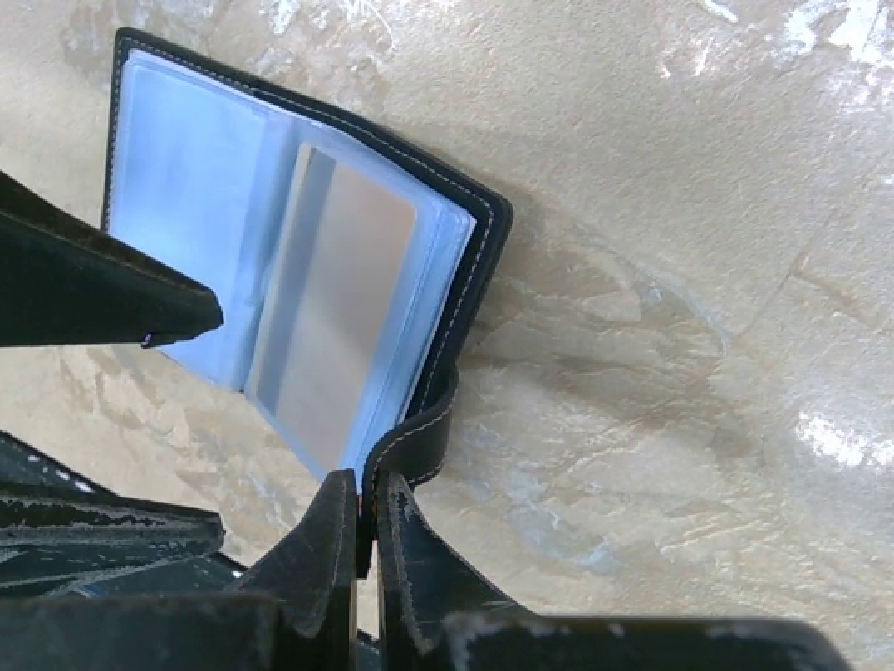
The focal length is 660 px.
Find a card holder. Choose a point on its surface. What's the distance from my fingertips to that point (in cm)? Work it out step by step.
Where the fingertips would meet: at (369, 487), depth ≈ 14.9 cm
Card holder: at (346, 249), depth ≈ 17.6 cm
Ahead = object depth − fingertip depth = 17.6 − 14.9 = 2.7 cm
Right of the fingertips ≈ -0.6 cm
Down from the fingertips ≈ -6.1 cm
Distance = √(ahead² + right² + down²) = √(2.7² + (-0.6)² + (-6.1)²) = 6.7 cm
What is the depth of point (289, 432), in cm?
21.0
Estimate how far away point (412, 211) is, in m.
0.157
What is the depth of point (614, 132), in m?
0.159
